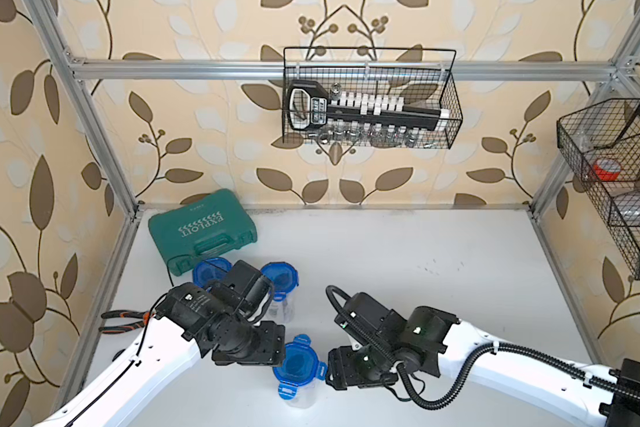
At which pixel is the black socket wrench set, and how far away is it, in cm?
(339, 115), 87.3 cm
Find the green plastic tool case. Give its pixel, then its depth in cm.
(216, 225), 113.2 cm
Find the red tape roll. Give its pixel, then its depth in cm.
(606, 169), 82.7 cm
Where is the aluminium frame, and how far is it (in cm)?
(80, 75), 95.2 cm
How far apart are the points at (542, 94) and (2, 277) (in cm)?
119.9
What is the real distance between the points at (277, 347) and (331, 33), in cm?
65.2
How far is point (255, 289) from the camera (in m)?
0.600
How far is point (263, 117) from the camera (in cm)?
103.7
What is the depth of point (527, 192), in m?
1.249
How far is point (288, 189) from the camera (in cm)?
123.8
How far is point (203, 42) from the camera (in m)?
0.916
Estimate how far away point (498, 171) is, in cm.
117.7
